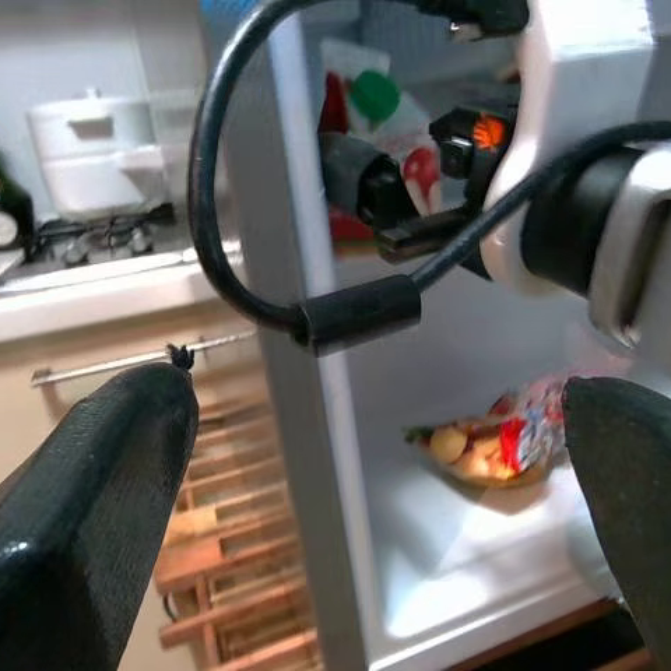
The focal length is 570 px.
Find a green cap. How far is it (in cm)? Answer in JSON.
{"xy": [373, 91], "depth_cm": 31.7}
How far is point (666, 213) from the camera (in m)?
0.137
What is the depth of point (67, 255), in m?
0.677
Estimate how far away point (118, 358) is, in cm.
63.9
